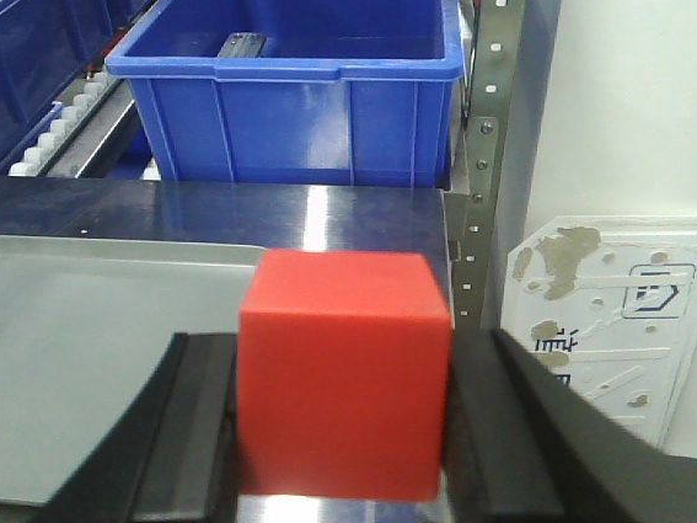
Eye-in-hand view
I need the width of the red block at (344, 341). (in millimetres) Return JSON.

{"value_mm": 33}

